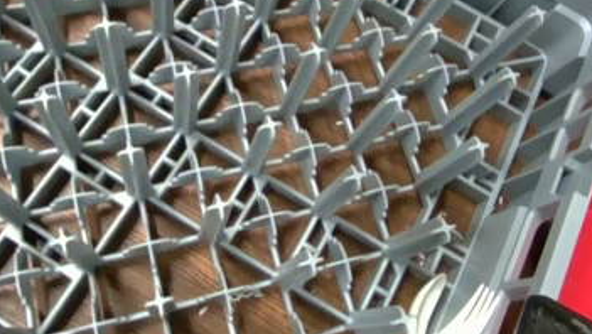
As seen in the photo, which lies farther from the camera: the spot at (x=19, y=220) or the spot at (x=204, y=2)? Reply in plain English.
Of the pair the spot at (x=19, y=220) and the spot at (x=204, y=2), the one farther out is the spot at (x=204, y=2).
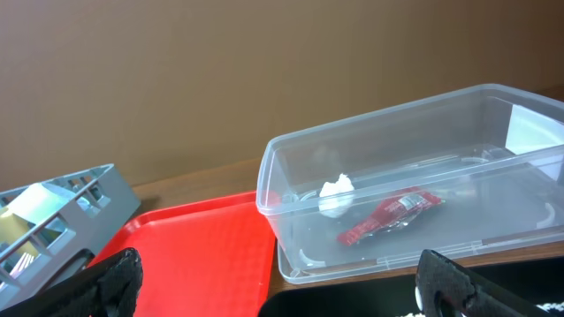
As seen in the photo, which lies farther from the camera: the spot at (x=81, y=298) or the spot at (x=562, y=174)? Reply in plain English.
Of the pair the spot at (x=81, y=298) and the spot at (x=562, y=174), the one farther out is the spot at (x=562, y=174).
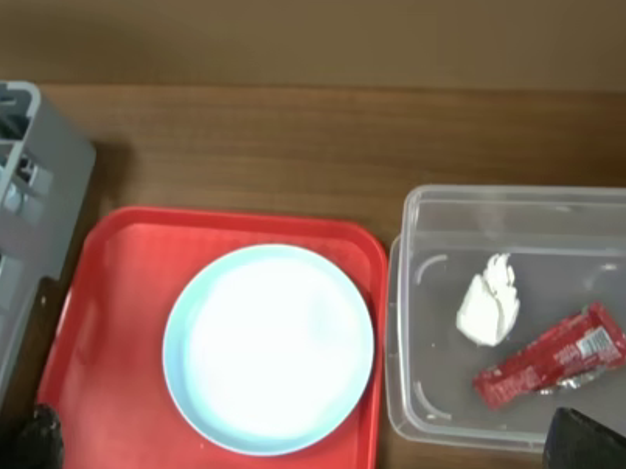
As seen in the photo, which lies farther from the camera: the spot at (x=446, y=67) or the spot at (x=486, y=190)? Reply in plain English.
Of the pair the spot at (x=446, y=67) and the spot at (x=486, y=190), the one farther out is the spot at (x=446, y=67).
